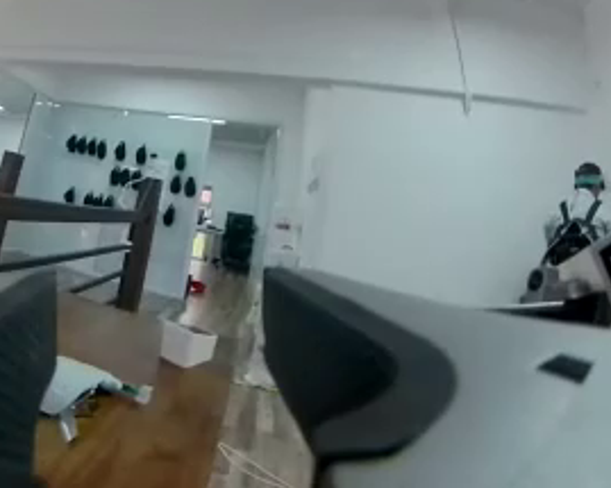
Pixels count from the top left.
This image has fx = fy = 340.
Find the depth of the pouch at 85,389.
The pouch at 85,389 lies at roughly 0.48 metres from the camera.
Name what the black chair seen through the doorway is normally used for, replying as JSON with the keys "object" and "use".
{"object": "black chair", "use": "sitting on"}
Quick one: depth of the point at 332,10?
From where the picture was taken, the point at 332,10 is about 2.34 metres away.
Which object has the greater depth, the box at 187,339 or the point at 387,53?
In terms of distance to the camera, between the box at 187,339 and the point at 387,53 the larger belongs to the point at 387,53.
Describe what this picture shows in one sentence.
A gripper's dark fingers reach over a brown wooden surface holding a light-coloured pouch-like item and a small white box, in a white-walled room with a doorway and rows of dark objects on a wall behind.
